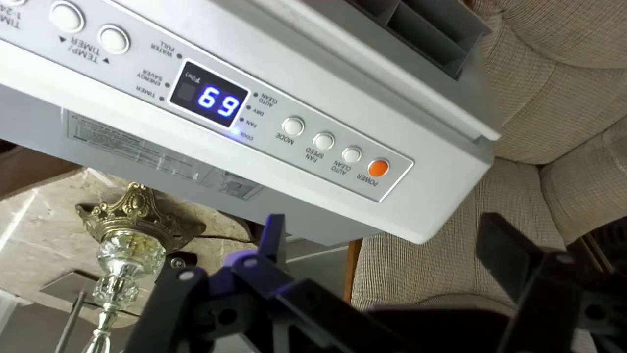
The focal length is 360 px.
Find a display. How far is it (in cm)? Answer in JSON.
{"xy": [205, 94], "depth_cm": 22.8}
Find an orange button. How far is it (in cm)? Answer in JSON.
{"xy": [377, 168], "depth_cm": 28.7}
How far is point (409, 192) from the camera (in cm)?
30.7
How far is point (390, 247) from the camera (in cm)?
71.0
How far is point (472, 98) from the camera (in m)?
0.289
